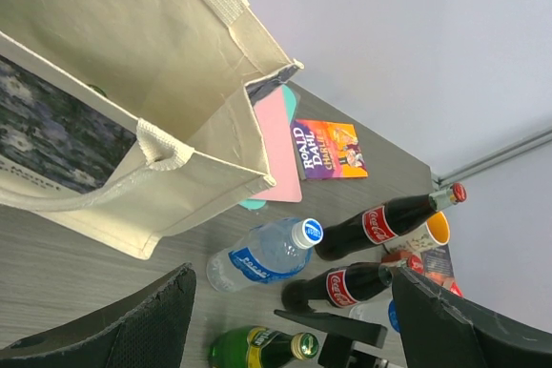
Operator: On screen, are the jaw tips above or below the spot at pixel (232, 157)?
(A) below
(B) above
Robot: A
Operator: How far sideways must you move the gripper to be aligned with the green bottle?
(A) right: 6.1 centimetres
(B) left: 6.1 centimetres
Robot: B
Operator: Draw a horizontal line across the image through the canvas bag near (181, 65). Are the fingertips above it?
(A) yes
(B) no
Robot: B
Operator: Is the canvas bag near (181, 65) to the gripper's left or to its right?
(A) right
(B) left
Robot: B
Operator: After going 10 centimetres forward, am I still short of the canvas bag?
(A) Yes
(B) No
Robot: A
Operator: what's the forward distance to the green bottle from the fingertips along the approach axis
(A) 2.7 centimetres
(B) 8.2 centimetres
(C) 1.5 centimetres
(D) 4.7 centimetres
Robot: B
